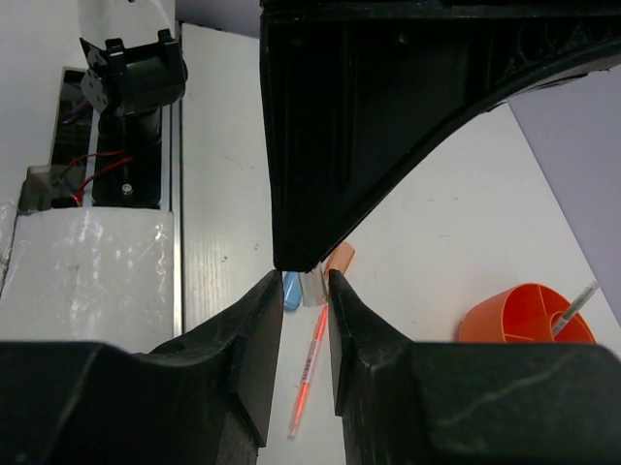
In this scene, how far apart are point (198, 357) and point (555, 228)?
780 millimetres

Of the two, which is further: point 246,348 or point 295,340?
point 295,340

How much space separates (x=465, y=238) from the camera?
1.962 ft

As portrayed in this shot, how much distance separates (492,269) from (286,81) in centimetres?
56.3

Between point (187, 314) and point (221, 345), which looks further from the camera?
point (187, 314)

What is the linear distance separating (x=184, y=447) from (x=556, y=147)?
0.866 metres

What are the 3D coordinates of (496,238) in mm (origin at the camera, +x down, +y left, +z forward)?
(15, -292, 625)

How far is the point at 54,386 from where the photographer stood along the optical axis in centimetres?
3.6

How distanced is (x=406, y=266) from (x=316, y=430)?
24.2 centimetres

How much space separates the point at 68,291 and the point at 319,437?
287 mm

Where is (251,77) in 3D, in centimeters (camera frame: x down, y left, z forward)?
(-23.8, 10.5, 59.4)

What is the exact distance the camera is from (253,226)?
0.472 meters

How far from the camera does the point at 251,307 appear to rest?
111mm

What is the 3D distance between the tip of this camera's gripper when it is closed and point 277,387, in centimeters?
28.5

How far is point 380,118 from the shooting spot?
113mm

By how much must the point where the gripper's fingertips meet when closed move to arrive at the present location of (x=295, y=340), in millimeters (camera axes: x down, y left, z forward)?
(104, 20, 274)

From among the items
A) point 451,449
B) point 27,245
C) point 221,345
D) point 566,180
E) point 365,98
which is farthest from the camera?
point 566,180

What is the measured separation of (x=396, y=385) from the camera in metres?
0.045

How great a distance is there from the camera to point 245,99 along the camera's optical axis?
0.567 m

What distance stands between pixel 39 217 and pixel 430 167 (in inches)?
21.74

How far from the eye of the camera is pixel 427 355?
39 millimetres

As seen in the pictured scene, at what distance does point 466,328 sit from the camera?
475 millimetres

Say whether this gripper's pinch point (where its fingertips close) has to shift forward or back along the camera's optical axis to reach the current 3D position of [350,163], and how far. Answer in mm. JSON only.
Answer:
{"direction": "back", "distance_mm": 31}

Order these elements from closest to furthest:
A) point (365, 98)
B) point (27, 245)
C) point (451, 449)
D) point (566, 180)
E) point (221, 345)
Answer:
point (451, 449)
point (221, 345)
point (365, 98)
point (27, 245)
point (566, 180)

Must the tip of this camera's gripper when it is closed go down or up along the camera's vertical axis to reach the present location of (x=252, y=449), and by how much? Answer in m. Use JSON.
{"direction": "down", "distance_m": 0.047}

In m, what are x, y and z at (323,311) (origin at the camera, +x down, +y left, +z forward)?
(0.096, -0.005, 0.448)

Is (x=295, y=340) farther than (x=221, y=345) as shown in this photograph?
Yes
